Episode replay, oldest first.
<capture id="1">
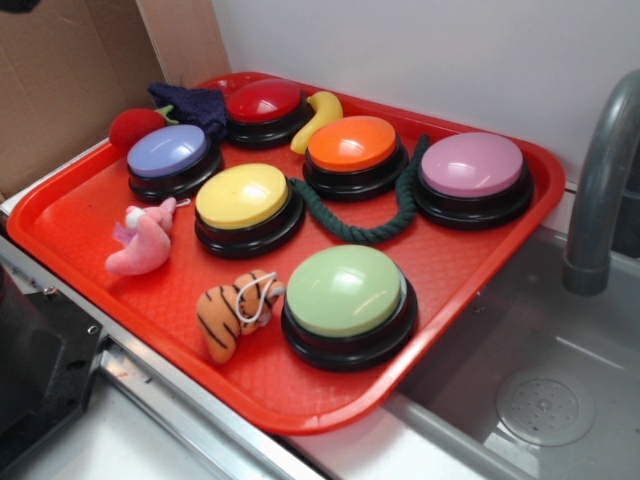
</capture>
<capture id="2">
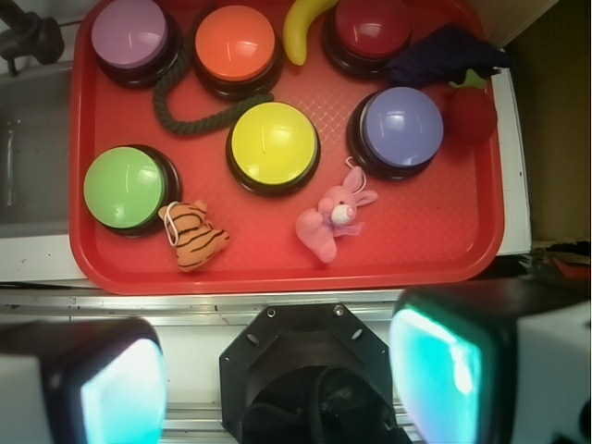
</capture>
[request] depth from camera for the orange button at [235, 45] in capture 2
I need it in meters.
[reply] 0.261 m
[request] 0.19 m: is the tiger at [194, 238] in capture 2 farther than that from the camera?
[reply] yes
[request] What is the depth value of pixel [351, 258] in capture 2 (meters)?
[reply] 0.292 m
